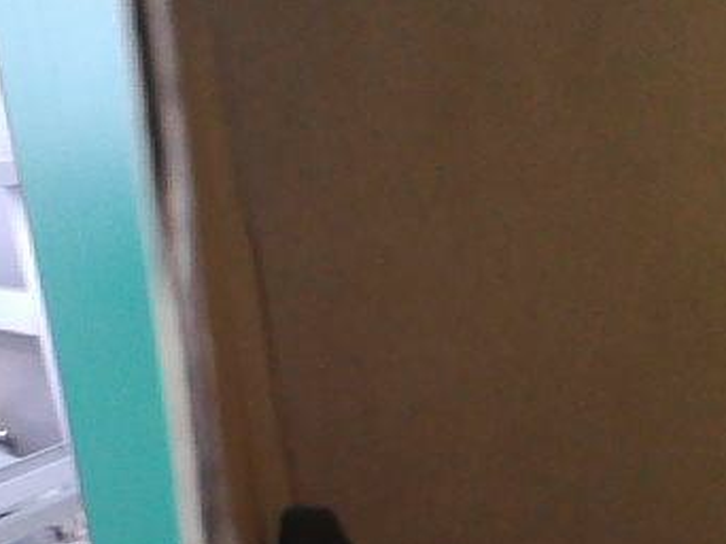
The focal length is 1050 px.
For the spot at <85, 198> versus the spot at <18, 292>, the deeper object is the spot at <18, 292>.
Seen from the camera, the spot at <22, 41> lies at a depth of 54.8 centimeters.
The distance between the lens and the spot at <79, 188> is 54.0 centimeters.
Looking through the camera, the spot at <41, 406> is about 276.5 centimeters away.
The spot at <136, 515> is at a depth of 58.3 centimeters.
